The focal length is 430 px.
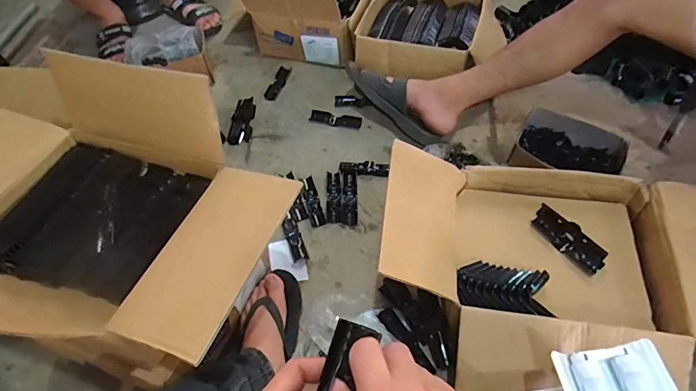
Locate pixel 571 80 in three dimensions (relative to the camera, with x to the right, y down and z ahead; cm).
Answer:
(56.9, -29.3, 108.3)

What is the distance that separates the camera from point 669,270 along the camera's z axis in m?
0.664

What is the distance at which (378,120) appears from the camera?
1.040 meters

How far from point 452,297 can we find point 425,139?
456 millimetres

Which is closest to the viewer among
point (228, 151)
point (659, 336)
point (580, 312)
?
point (659, 336)

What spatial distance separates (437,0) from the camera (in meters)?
1.218

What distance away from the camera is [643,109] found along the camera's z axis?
1028mm

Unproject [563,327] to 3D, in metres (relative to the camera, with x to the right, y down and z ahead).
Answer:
(0.307, 0.188, 0.607)

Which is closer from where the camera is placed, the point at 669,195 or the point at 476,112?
the point at 669,195

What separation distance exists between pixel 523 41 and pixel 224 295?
2.527ft

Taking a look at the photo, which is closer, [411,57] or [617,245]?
[617,245]

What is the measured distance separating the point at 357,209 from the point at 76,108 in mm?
543

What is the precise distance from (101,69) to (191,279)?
1.221ft

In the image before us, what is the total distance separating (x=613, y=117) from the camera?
3.447ft

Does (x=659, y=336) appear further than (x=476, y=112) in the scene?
No

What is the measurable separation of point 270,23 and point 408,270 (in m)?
0.864

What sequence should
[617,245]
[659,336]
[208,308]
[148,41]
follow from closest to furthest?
[208,308] → [659,336] → [617,245] → [148,41]

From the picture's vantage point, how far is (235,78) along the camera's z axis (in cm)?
121.2

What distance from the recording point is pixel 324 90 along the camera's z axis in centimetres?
112.8

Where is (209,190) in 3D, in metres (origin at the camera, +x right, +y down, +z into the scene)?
(-0.201, -0.007, 0.619)

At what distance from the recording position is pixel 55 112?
1032 mm

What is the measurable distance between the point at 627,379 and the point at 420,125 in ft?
2.074

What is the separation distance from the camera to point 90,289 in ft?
1.935
